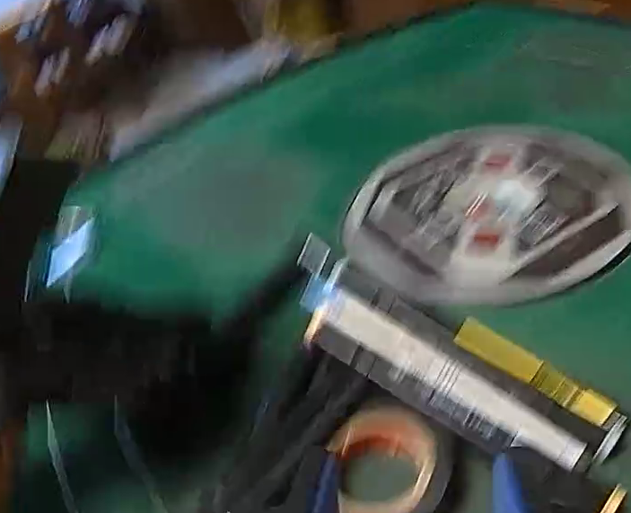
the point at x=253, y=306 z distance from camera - 32.2 centimeters
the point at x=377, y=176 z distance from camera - 40.3 centimeters
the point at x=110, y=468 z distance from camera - 25.8 centimeters
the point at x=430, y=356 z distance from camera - 21.7 centimeters
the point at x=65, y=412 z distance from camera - 30.0 centimeters
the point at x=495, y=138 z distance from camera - 40.5 centimeters
